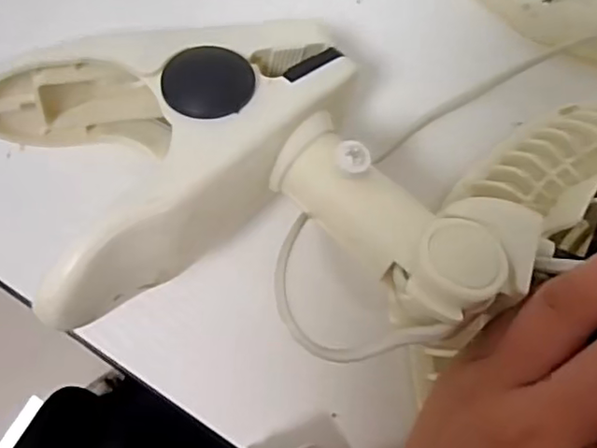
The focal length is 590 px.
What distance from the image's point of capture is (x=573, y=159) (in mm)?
247

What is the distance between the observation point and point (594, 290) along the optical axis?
0.569 feet

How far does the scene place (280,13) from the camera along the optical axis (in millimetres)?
276

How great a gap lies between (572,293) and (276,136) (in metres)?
0.099

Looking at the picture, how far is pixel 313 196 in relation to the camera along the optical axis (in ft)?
0.691

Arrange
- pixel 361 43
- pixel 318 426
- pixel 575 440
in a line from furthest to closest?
1. pixel 361 43
2. pixel 318 426
3. pixel 575 440

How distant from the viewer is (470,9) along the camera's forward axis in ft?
0.934

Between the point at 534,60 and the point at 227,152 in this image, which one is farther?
the point at 534,60

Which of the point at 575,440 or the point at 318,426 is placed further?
the point at 318,426

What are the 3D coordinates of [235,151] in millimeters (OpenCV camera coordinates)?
(-21, -24, 190)

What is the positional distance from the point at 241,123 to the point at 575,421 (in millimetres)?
125

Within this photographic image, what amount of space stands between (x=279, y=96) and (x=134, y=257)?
0.074 meters

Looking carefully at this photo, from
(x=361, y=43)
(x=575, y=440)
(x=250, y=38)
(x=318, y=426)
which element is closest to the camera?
(x=575, y=440)

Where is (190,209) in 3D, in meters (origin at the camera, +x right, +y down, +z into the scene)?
(-0.034, -0.005, 0.182)

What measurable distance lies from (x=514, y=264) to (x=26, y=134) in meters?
0.188

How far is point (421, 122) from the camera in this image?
0.899 feet

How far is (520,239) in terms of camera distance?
8.14 inches

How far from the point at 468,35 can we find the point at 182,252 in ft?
0.588

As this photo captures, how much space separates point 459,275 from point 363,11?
0.154 meters

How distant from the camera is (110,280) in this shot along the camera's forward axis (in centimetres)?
18.4

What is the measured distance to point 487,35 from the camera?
0.928 feet

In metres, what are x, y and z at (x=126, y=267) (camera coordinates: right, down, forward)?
(-0.054, 0.013, 0.184)

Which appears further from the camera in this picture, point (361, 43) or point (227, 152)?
point (361, 43)
